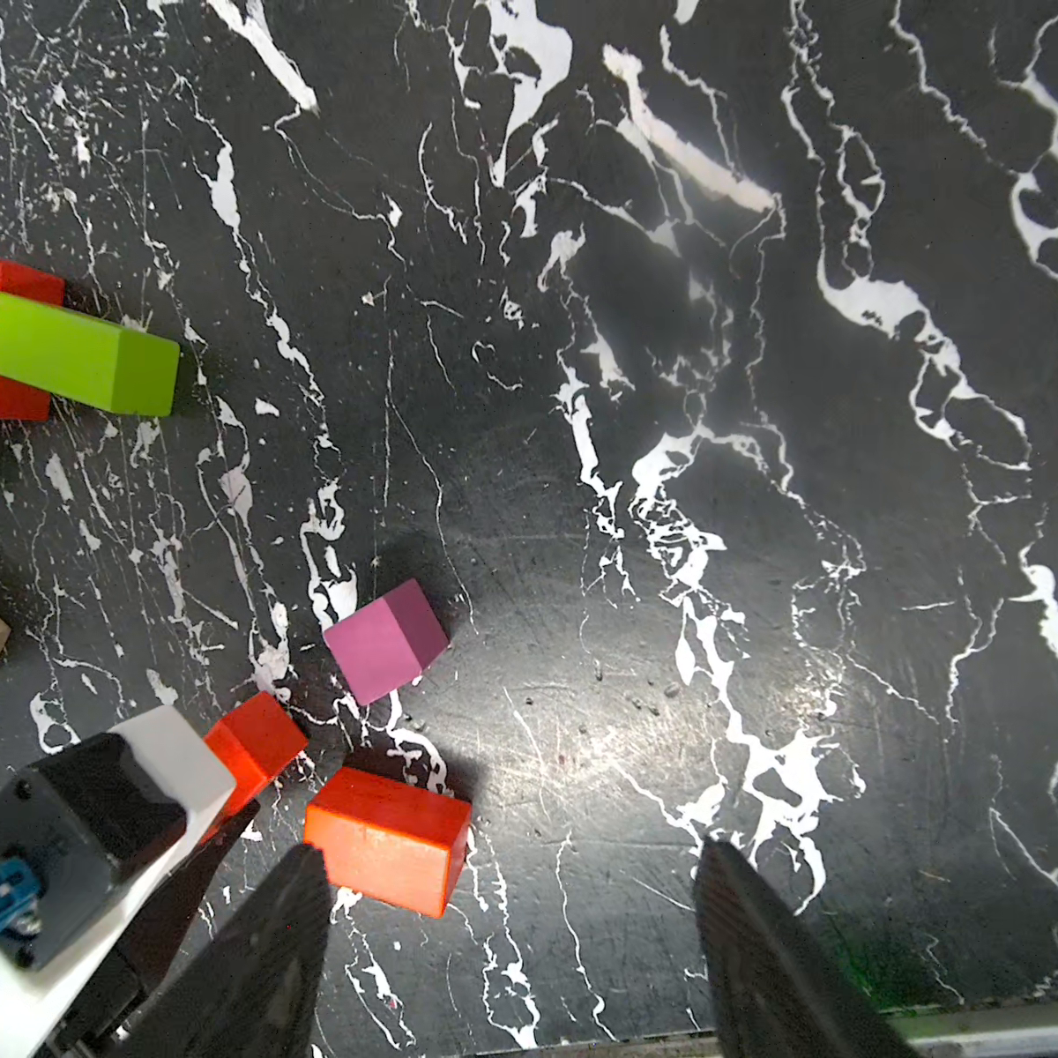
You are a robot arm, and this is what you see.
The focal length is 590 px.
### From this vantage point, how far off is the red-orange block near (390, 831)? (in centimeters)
Roughly 22.2 cm from the viewpoint.

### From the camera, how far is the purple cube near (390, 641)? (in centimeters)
21.0 cm.

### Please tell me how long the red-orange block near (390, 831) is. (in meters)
My estimate is 0.062 m.

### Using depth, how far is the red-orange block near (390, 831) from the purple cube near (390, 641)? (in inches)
The distance is about 2.7 in.

